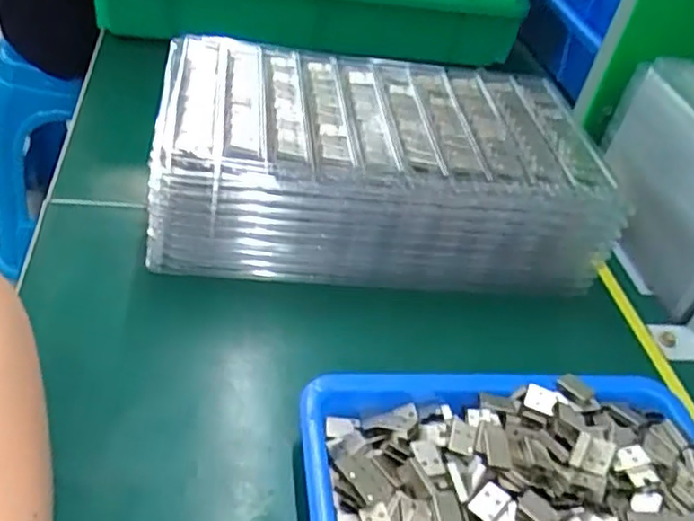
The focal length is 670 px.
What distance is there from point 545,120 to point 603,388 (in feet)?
0.676

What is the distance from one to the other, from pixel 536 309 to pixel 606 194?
0.088m

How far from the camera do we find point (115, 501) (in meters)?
0.308

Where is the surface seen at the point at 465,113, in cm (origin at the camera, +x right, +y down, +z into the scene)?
(8.5, -10.5, 48.2)

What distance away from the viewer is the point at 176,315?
399 millimetres

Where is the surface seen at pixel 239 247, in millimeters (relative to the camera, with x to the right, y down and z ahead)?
(-67, -8, 415)

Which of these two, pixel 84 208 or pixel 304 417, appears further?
pixel 84 208

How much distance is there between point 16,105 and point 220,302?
103.1 cm

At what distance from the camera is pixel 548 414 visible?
34.8 cm

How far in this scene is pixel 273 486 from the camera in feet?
1.061

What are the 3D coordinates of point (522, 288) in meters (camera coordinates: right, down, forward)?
(0.120, 0.019, 0.460)

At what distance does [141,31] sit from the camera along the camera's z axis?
645mm

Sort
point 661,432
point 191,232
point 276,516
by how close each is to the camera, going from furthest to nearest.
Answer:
point 191,232
point 661,432
point 276,516

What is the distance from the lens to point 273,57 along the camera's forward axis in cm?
49.1

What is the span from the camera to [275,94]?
1.495 ft

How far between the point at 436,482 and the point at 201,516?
0.110 m

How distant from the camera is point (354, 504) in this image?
0.984ft

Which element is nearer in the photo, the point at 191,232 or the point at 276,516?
the point at 276,516

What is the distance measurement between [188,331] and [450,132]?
8.54 inches

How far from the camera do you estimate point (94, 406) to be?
34.1cm

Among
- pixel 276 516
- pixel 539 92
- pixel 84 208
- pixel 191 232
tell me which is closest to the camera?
pixel 276 516

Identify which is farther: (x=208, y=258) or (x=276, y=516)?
(x=208, y=258)

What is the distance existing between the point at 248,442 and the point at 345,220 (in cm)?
14.6
